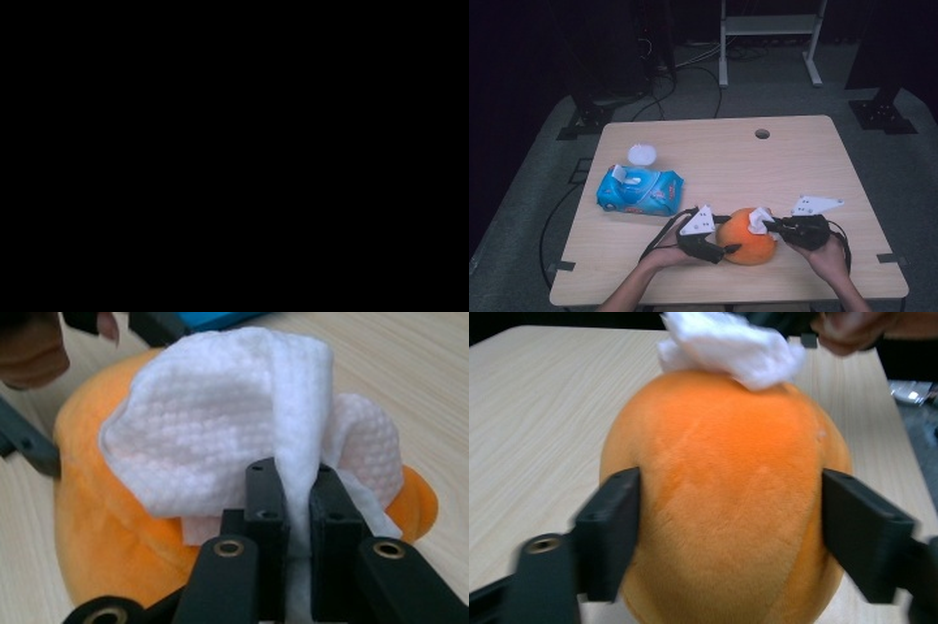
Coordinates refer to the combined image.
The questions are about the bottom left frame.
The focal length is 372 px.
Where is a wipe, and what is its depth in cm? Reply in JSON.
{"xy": [222, 428], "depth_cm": 9.9}
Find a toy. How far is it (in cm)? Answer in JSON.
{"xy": [103, 531], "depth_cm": 10.3}
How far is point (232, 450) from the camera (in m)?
0.099
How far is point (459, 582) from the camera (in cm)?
17.4
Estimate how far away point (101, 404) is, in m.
0.127
